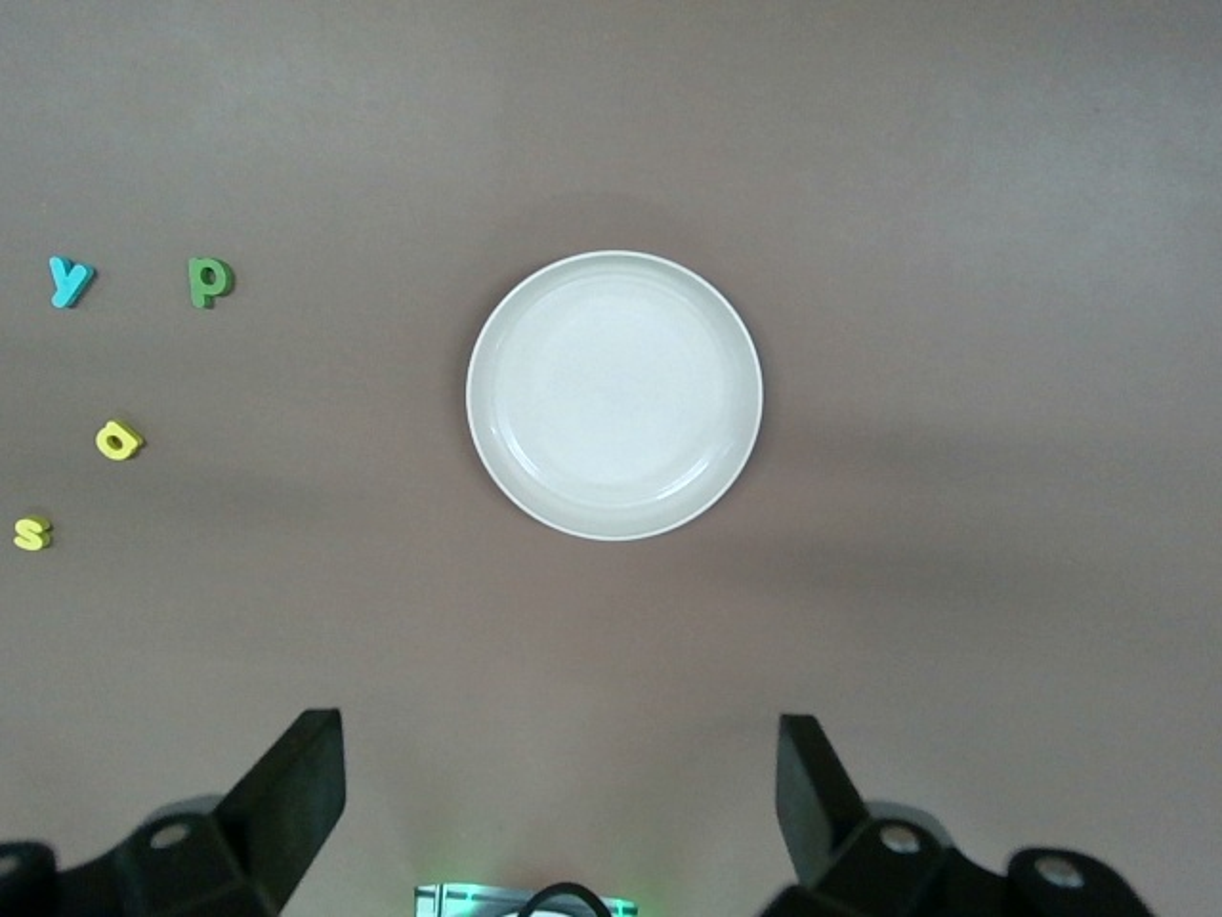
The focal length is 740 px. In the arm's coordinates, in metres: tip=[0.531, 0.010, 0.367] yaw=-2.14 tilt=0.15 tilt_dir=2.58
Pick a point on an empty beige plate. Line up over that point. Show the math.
Empty beige plate: pixel (615, 398)
Spot straight below the gripper: (593, 407)
Gap right in the image: about 0.016 m
Gap up in the image: about 0.007 m
Image right, in the arm's axes = (cos(yaw), sin(yaw)) = (cos(-2.14), sin(-2.14)) = (-0.539, -0.842)
Image up, in the arm's axes = (-sin(yaw), cos(yaw)) = (0.842, -0.539)
Move = gap right * image right + gap up * image up = 0.016 * (-0.539, -0.842) + 0.007 * (0.842, -0.539) = (-0.003, -0.017) m
Target = tip + move = (0.531, 0.010) + (-0.003, -0.017) = (0.528, -0.007) m
Length of the move = sqrt((-0.003)^2 + (-0.017)^2) = 0.017 m
Lined up to begin with (within 0.02 m)? 0.017 < 0.02, so yes
